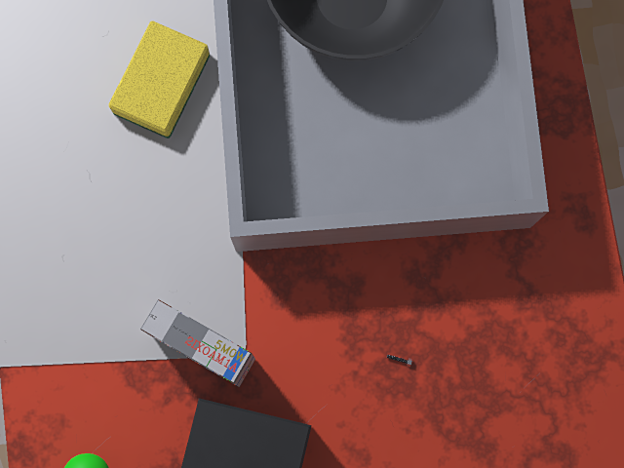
Find the distance between the box seen at <198, 342> and the camera. Answer: 883 mm
How far away from the viewer does the sponge seen at <160, 79> sit? Answer: 972 mm
What's the spatial distance between the box seen at <198, 342> and pixel <2, 139>? Answer: 273 mm
From the sponge seen at <160, 79>, how far is pixel <567, 53>? Answer: 368 mm
Where along the depth axis is pixel <567, 53>, counting from the camera? Answer: 1008 mm
Say the depth of pixel <16, 259>. Answer: 970 mm
Estimate, in the real 3D scene, the distance from pixel <578, 91> to pixel <343, 16>. Answer: 223 mm
